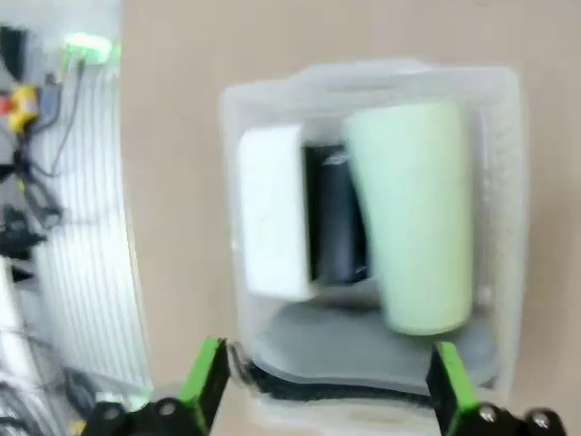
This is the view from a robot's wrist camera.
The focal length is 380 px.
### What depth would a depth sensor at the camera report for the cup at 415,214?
about 22.7 centimeters

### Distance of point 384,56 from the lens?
about 29.7 centimeters

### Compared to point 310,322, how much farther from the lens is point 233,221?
about 11.4 centimeters

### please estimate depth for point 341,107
about 32.3 centimeters

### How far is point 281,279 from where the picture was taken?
about 28.0 centimeters

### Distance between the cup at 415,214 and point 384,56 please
about 15.2 centimeters

